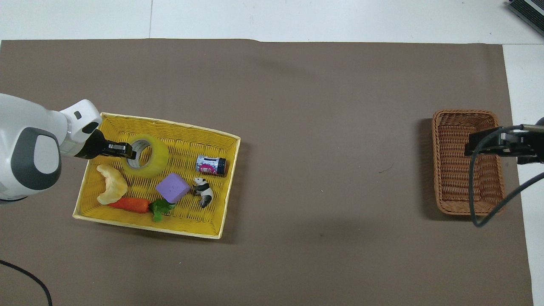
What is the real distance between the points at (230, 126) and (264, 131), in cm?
10.3
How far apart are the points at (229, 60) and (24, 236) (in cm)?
78.2
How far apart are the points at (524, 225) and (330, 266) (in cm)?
58.3
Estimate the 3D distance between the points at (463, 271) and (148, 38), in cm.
118.5
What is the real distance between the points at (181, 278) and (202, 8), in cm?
83.5
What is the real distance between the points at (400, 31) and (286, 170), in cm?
58.5
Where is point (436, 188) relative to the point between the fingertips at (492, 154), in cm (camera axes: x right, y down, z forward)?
8.8, 9.9, 32.7
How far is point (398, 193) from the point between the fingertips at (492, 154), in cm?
38.2
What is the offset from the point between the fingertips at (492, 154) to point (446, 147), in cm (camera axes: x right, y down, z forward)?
14.6, -1.8, 37.6
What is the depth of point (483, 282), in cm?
83.5
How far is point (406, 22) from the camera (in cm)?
95.1
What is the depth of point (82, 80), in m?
0.91
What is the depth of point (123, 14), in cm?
94.2
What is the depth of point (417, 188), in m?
0.87
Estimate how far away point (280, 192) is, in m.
0.86
